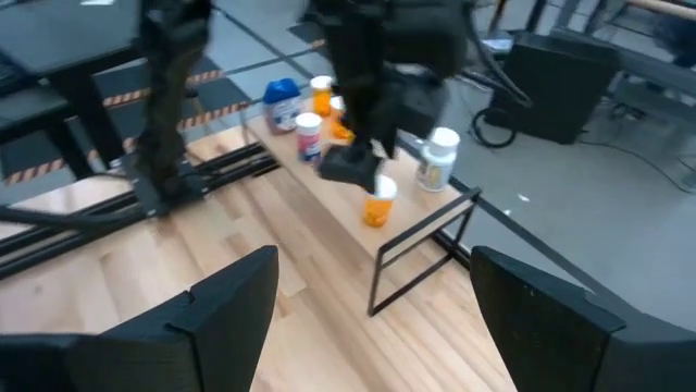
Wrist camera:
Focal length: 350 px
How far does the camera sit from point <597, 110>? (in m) about 2.630 meters
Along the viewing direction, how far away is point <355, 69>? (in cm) about 32.5 centimeters
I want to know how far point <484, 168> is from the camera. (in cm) about 212.7 centimeters
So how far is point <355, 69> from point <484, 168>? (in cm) about 198.4 centimeters
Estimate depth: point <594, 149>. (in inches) about 90.9 inches
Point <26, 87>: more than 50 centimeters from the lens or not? yep
